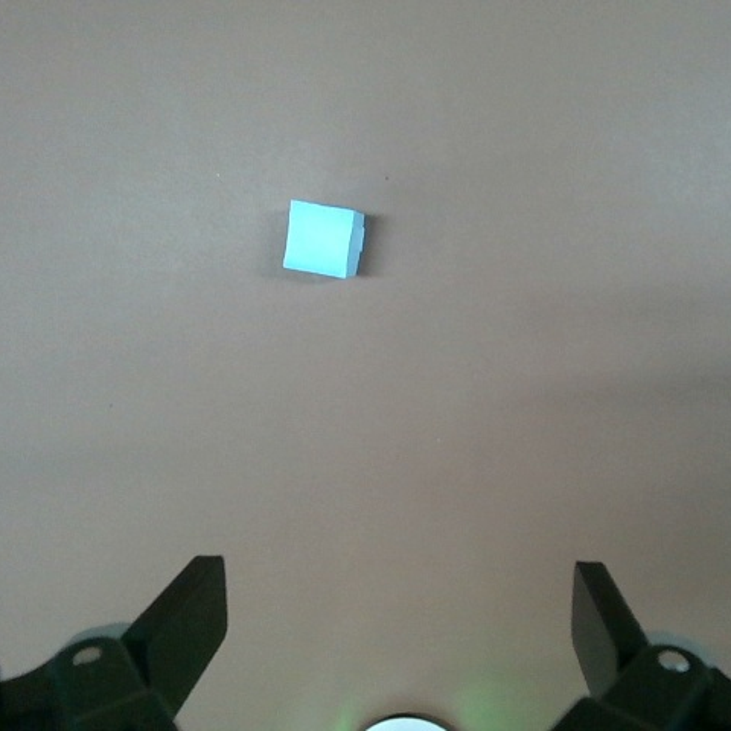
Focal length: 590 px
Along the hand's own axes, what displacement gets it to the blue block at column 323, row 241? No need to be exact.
Shift 9 cm to the left, 15 cm up and 38 cm forward.
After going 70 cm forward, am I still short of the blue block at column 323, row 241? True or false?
false
